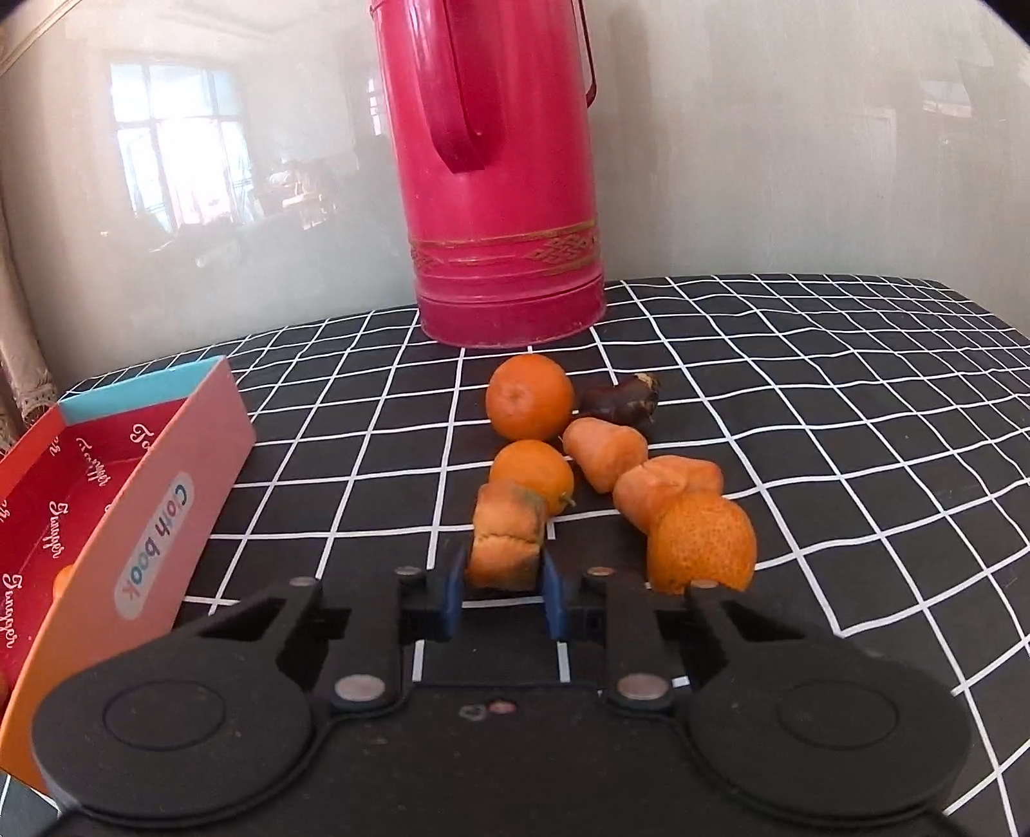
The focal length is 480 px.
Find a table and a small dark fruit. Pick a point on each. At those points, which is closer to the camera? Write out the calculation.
Table: pixel (837, 400), depth ≈ 22.3 cm
Small dark fruit: pixel (627, 400), depth ≈ 20.0 cm
Comparison: 20.0 < 22.3
Closer: small dark fruit
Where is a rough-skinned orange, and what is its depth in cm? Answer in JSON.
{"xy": [701, 545], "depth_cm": 12.5}
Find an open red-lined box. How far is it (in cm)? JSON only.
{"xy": [187, 464], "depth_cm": 18.0}
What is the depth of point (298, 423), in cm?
26.9
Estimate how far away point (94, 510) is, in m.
0.210
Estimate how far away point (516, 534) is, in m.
0.138
